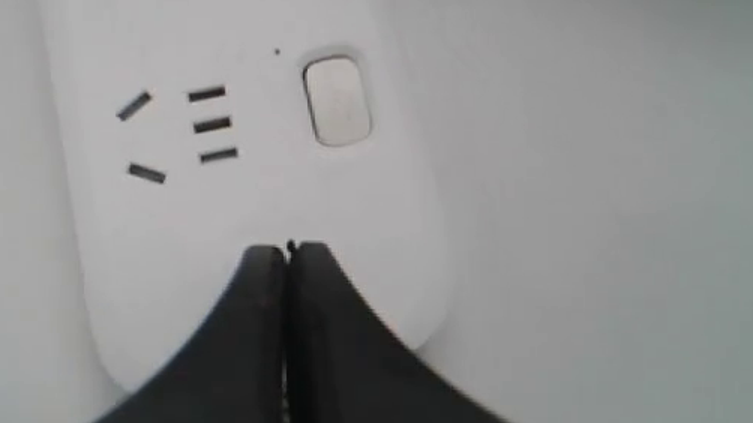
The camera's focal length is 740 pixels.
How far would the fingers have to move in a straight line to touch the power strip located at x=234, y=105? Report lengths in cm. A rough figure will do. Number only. 5
